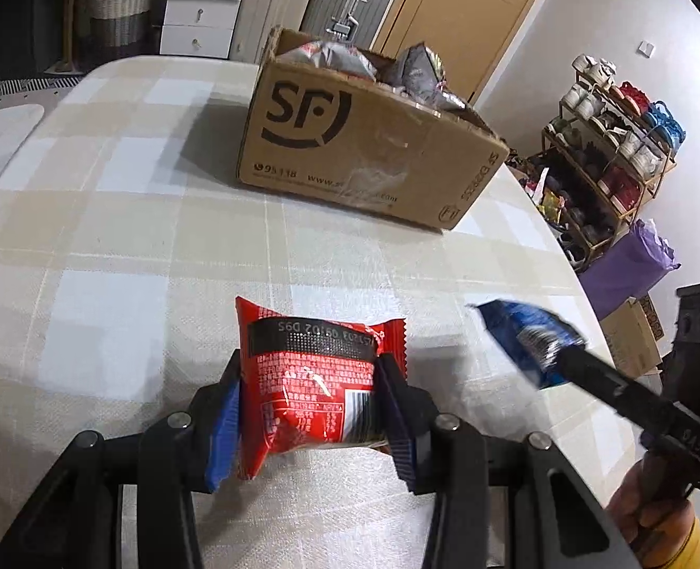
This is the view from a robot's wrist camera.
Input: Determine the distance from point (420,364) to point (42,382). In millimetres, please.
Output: Around 228mm
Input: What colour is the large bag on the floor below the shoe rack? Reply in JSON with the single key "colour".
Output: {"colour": "purple"}
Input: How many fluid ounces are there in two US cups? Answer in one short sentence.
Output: Two US cups make 16 fluid ounces.
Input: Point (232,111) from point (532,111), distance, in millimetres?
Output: Around 2849mm
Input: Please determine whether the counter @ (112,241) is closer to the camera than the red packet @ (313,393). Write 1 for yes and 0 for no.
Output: 0
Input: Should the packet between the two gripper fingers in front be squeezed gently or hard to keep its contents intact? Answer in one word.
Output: Gently
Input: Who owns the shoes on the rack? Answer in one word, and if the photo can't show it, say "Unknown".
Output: Unknown
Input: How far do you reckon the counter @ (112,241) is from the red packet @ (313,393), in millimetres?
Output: Around 165mm
